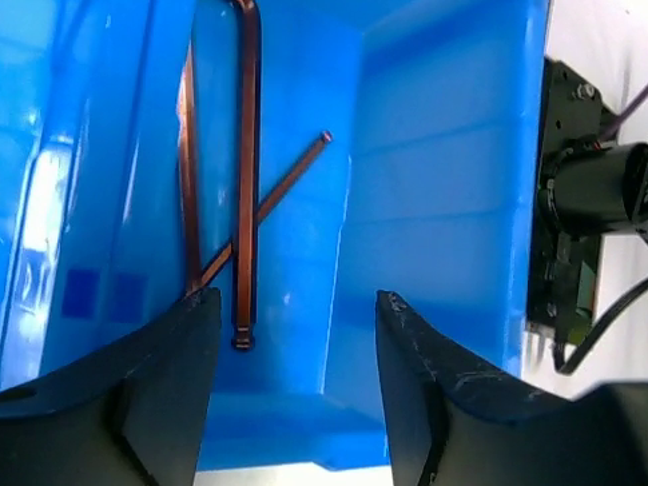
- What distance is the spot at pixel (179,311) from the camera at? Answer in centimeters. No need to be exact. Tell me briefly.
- Somewhere near 12 cm.
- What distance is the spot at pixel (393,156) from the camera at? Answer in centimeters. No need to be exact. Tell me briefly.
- Somewhere near 27 cm.
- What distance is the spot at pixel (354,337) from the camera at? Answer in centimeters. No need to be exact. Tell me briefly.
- Somewhere near 27 cm.
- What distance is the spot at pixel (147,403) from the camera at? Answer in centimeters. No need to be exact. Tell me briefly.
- Somewhere near 9 cm.
